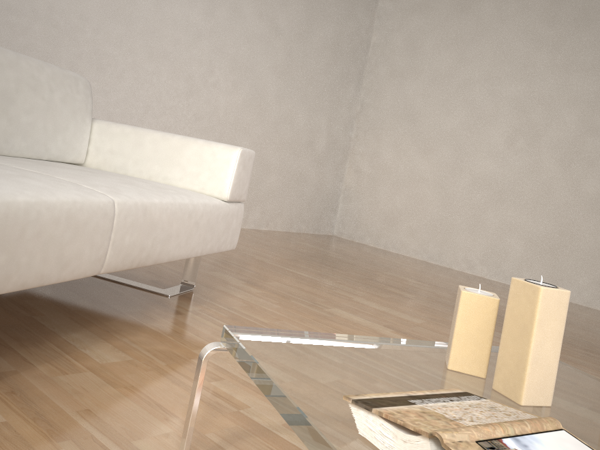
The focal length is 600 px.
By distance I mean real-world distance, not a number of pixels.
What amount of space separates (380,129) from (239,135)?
1512 millimetres

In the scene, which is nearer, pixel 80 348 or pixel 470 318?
pixel 470 318

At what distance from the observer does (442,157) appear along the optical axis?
5038 millimetres

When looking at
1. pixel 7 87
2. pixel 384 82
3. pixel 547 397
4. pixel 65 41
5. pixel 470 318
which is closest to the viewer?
pixel 547 397

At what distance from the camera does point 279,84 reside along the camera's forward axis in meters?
4.78

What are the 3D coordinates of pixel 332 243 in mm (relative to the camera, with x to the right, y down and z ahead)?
(271, 144, 5061)

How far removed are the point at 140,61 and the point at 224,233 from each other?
210cm

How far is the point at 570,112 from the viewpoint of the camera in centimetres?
437

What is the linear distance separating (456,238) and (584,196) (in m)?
1.05

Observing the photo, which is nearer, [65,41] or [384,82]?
[65,41]

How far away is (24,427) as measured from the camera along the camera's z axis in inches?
44.0

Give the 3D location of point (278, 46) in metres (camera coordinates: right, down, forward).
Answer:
(-0.18, -1.44, 4.68)

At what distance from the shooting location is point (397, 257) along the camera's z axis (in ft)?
16.3

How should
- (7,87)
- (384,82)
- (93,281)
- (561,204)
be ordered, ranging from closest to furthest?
(7,87), (93,281), (561,204), (384,82)

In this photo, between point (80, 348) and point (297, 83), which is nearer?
point (80, 348)

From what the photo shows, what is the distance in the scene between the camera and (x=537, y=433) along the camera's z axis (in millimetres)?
697

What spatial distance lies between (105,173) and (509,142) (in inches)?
141

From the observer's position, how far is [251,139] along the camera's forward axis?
4.69m

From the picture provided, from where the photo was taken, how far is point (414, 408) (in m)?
0.73

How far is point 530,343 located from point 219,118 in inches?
146

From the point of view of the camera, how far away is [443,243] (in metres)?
5.00

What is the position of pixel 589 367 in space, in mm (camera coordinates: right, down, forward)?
(1146, 555, 2453)

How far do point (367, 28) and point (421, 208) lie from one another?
1798 mm
